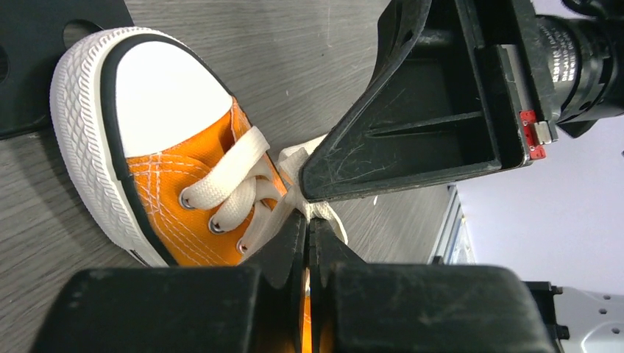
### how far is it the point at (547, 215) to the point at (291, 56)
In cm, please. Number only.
60

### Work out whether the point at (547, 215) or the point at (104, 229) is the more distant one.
point at (547, 215)

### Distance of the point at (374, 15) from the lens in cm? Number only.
42

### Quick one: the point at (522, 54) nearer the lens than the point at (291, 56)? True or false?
true

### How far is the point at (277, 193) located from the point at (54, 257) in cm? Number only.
9

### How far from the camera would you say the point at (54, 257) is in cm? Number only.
12

